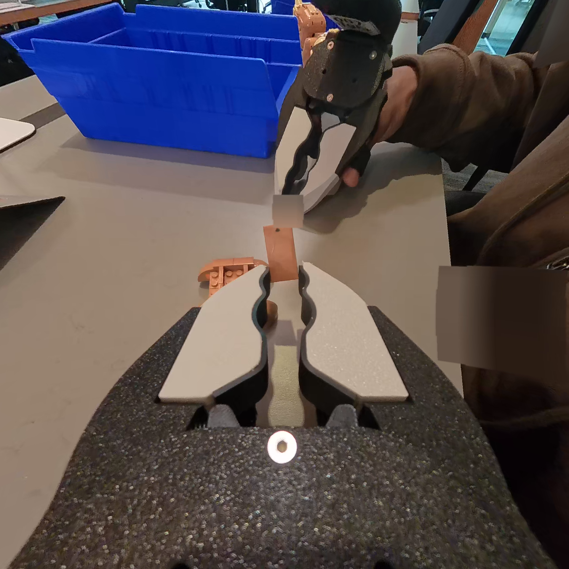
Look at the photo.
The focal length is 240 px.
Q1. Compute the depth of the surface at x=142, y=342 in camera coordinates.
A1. That's 17.6 centimeters.

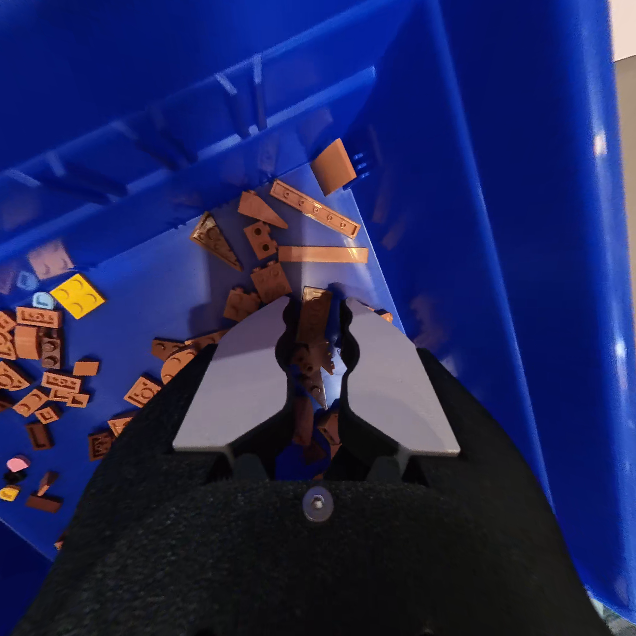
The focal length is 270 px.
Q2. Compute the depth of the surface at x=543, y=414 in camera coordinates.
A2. That's 9.1 centimeters.

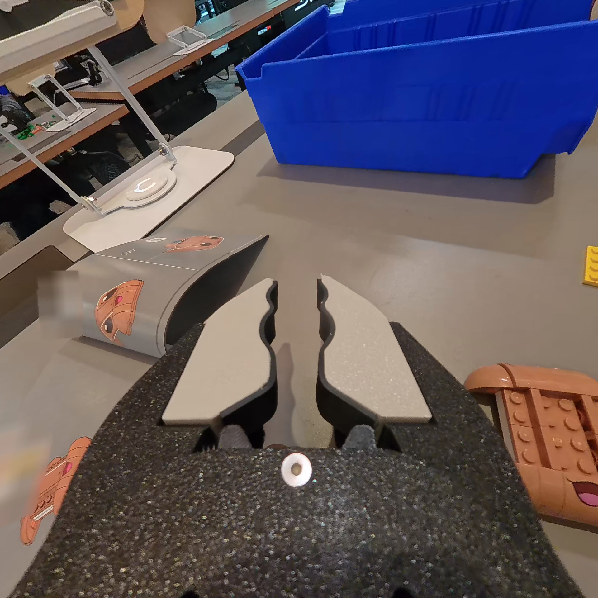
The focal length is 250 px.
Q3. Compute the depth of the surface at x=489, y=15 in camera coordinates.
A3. That's 27.7 centimeters.

